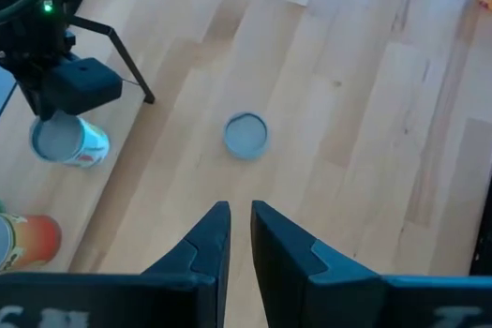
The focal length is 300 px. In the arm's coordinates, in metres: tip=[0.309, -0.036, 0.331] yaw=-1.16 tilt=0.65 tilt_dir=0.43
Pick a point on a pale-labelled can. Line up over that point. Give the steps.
Pale-labelled can: at (68, 141)
Where the gripper would land: (220, 246)
Offset right in the picture ~ -0.181 m
Offset up in the picture ~ 0.116 m
Picture right, in the arm's axes = (cos(yaw), sin(yaw)) = (cos(-1.16), sin(-1.16)) = (0.399, -0.917)
Picture up, in the arm's axes = (-sin(yaw), cos(yaw)) = (0.917, 0.399)
Move = offset right * picture right + offset up * picture up = -0.181 * (0.399, -0.917) + 0.116 * (0.917, 0.399) = (0.034, 0.212) m
Target = tip + move = (0.309, -0.036) + (0.034, 0.212) = (0.343, 0.176) m
Distance to move = sqrt(0.034**2 + 0.212**2) = 0.215 m
Lined up already (within 0.02 m)? 0.215 >= 0.02, so no
